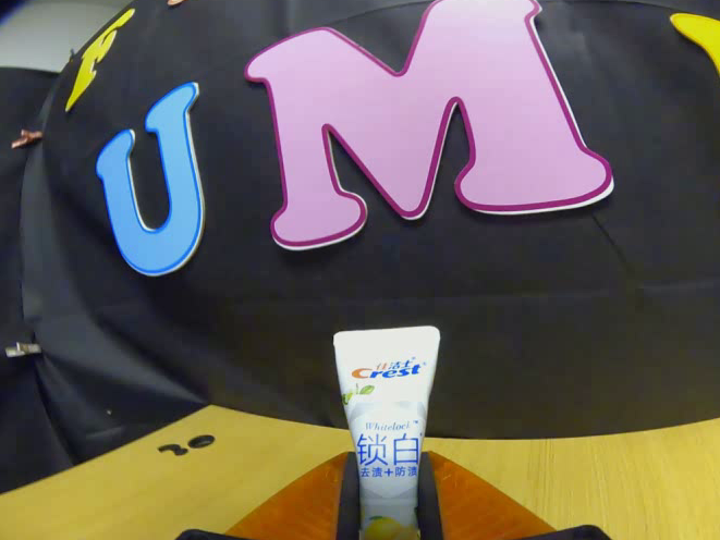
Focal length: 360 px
| estimated depth of point (418, 476) (inches) | 4.3 |
| point (583, 284) depth (inches) | 11.3 |
| 3D dist point (285, 47) to point (418, 476) (inches) | 18.7 |
| range point (583, 284) to point (316, 271) (inches) | 11.2 |
| less depth (point (272, 434) vs point (551, 373)) | point (551, 373) |
| point (316, 271) depth (from camera) (inches) | 15.7 |
| Distance (point (551, 373), point (242, 490)) (inches) | 16.9 |
